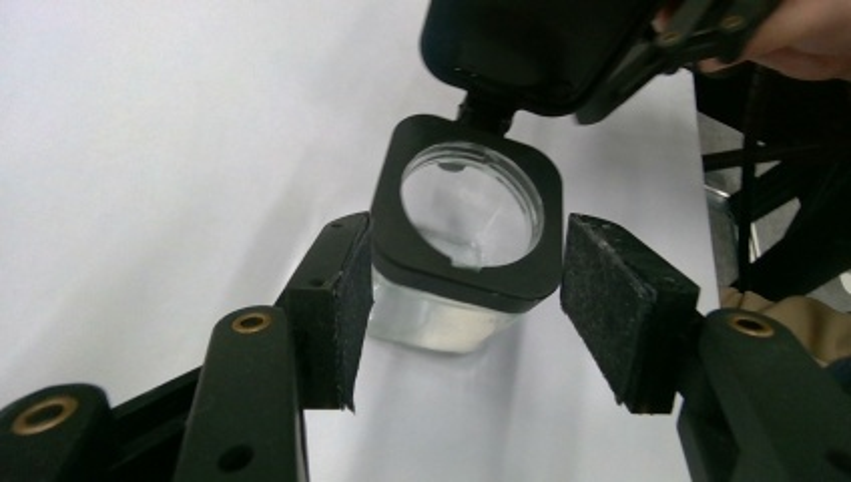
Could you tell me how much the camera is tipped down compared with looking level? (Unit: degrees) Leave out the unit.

58

